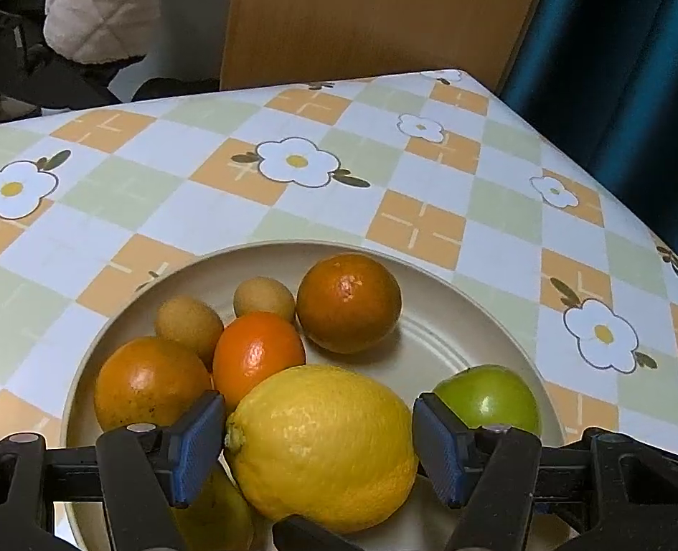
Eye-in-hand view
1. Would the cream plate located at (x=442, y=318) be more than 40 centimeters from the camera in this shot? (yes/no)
No.
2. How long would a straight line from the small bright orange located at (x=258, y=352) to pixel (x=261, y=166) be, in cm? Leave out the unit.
17.7
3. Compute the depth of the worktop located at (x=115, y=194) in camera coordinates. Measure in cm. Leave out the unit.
28.9
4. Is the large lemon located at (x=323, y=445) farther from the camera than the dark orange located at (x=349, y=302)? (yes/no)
No.
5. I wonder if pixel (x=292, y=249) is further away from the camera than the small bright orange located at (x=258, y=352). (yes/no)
Yes.
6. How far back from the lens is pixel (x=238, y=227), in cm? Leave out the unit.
29.3
